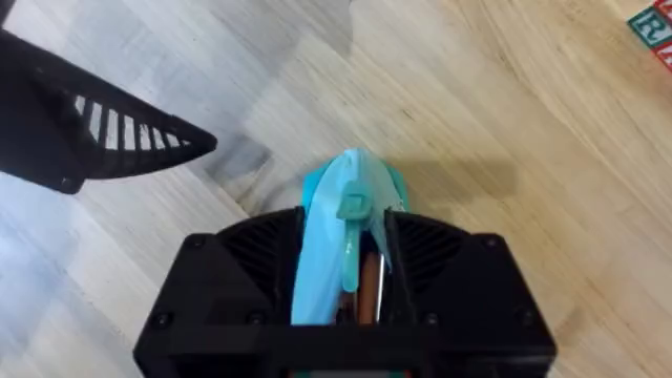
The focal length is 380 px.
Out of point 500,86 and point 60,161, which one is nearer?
point 60,161

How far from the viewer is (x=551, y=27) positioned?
0.304m

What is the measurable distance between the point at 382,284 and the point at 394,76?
16.0 centimetres

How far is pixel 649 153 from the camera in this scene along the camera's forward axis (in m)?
0.302

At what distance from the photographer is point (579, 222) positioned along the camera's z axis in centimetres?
30.1

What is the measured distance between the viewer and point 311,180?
284 mm

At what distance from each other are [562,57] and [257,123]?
0.808 feet

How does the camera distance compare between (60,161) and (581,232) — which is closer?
(60,161)

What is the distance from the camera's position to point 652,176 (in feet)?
0.989

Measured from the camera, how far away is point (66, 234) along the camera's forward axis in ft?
1.000

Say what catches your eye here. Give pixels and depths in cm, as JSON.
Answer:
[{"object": "orange pen", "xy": [366, 284], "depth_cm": 25.6}]

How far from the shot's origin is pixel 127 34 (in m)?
0.307

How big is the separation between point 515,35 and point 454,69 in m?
0.056

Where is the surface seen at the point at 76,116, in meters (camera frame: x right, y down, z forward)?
(-0.107, -0.027, 0.156)

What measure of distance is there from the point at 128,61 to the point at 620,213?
407 mm

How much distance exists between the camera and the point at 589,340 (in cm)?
30.0

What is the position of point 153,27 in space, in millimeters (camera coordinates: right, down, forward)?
(-149, -124, 307)
